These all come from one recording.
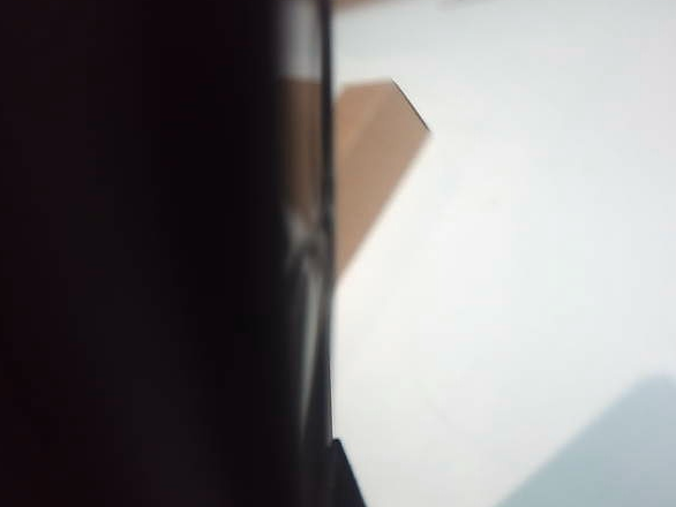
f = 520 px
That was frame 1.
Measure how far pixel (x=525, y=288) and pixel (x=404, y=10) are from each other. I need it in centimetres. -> 47.5
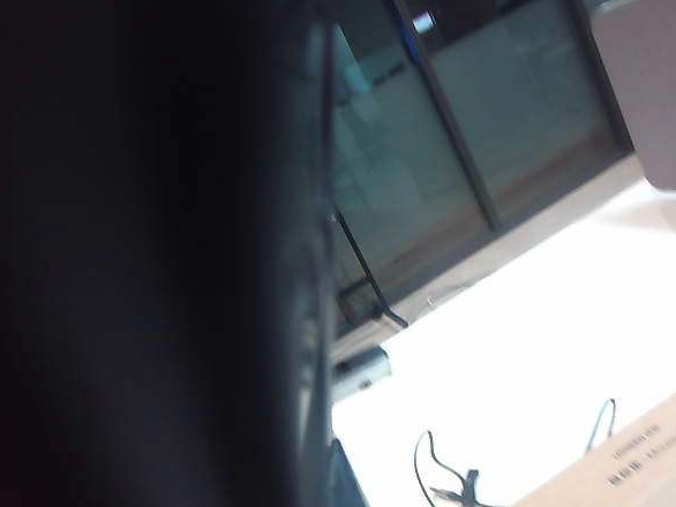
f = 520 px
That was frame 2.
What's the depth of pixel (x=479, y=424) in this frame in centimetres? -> 63.9
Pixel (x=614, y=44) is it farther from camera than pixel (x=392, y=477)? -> Yes
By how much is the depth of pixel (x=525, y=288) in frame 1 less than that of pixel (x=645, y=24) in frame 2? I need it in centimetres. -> 40.3
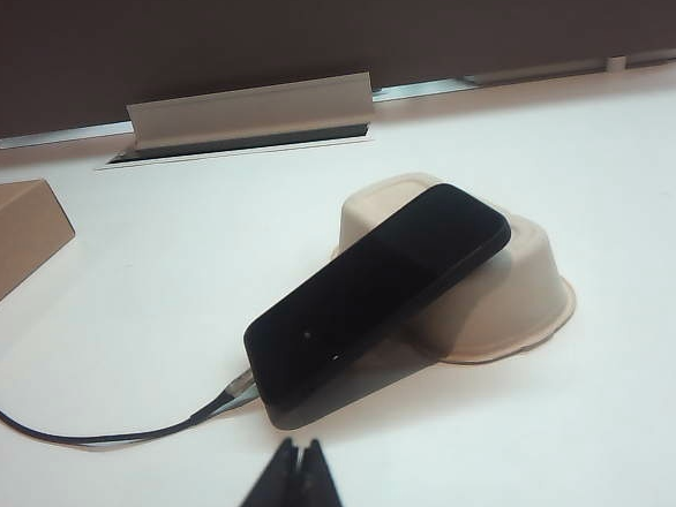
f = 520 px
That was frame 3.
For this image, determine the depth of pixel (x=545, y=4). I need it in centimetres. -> 64.5
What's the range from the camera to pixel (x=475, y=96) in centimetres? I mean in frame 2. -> 330.9
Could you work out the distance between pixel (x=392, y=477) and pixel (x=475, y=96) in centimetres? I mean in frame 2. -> 306.8
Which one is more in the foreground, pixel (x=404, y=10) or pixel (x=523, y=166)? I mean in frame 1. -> pixel (x=523, y=166)
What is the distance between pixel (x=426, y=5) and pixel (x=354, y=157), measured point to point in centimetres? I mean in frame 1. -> 33.1
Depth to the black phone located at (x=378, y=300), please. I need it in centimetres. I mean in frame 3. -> 28.4
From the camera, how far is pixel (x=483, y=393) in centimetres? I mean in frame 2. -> 69.0
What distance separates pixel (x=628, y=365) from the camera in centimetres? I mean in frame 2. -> 60.1
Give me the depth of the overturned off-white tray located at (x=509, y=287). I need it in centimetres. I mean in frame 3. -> 29.2
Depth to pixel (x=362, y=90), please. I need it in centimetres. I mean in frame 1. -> 47.1
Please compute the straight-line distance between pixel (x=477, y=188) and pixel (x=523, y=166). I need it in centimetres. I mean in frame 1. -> 3.8
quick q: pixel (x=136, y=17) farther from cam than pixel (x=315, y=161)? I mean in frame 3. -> Yes
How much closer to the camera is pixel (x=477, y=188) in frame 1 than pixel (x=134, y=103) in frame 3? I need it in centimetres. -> 40.7
